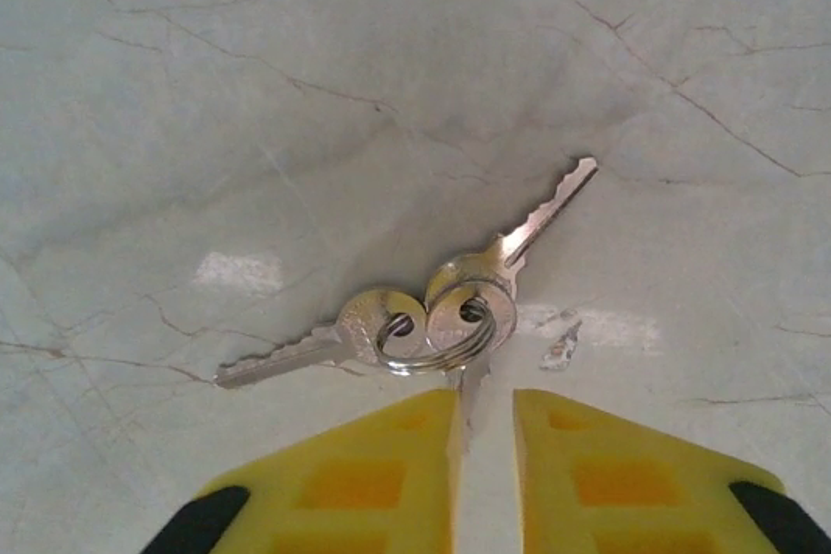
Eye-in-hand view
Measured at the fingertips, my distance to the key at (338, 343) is 1.3 in.
